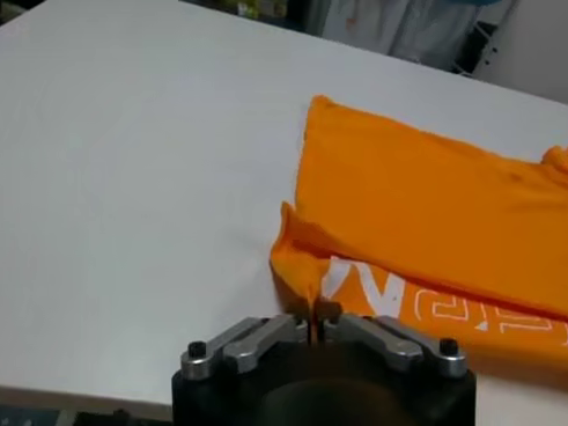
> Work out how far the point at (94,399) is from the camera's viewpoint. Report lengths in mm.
188 millimeters.
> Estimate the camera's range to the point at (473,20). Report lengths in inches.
70.3 inches.
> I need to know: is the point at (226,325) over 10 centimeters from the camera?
Yep.
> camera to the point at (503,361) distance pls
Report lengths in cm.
25.2 centimeters.
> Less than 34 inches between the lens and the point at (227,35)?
Yep.
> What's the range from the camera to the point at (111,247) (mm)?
250 millimeters.
